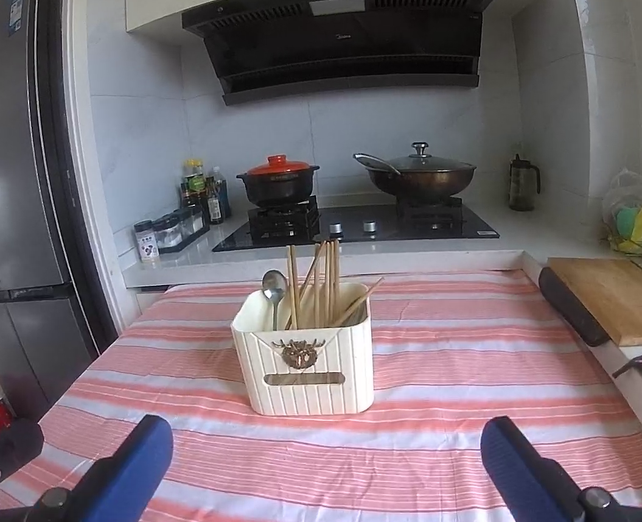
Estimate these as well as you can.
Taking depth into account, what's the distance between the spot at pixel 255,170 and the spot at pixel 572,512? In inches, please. 43.6 in.
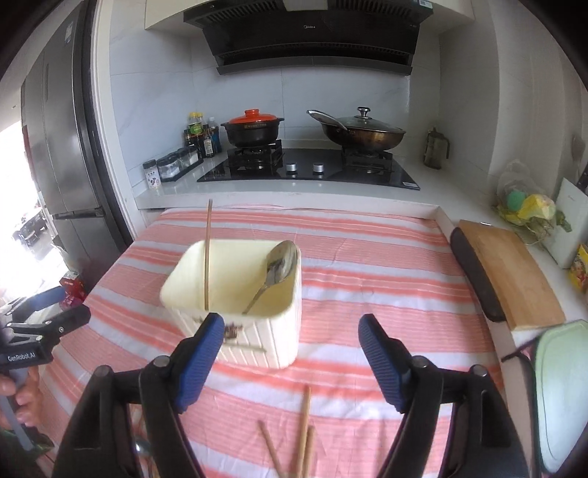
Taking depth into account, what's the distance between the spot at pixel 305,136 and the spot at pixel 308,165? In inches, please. 13.9 in.
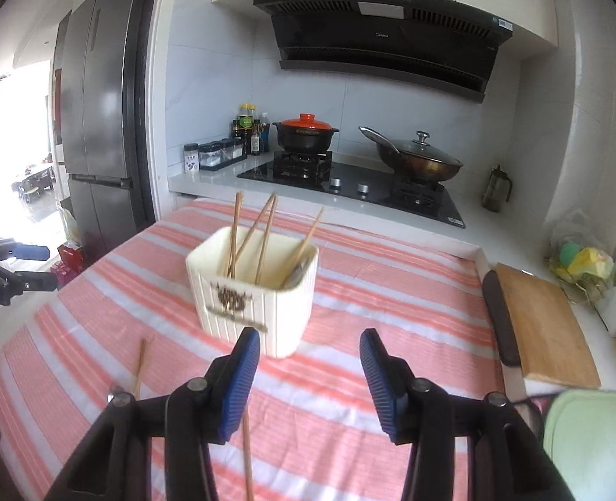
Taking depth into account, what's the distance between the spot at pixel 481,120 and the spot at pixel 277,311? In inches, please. 46.4 in.
